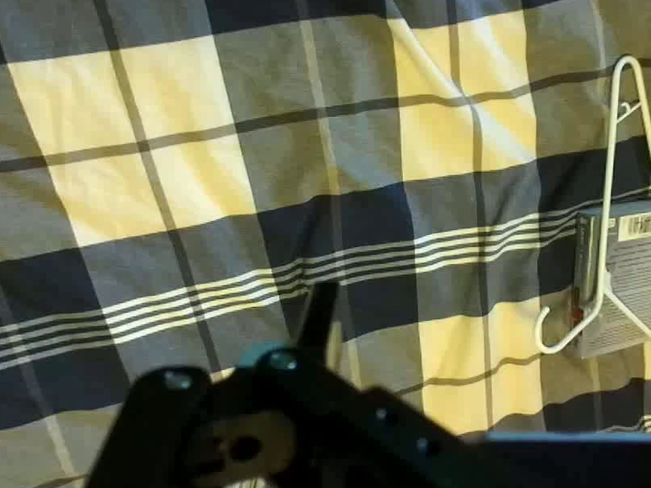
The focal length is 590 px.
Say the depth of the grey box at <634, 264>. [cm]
about 63.1 cm
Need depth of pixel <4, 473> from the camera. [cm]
about 59.4 cm
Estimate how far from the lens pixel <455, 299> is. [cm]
about 62.8 cm
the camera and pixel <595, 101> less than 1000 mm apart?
yes
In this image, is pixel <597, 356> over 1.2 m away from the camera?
no
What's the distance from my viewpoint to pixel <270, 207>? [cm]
about 55.8 cm
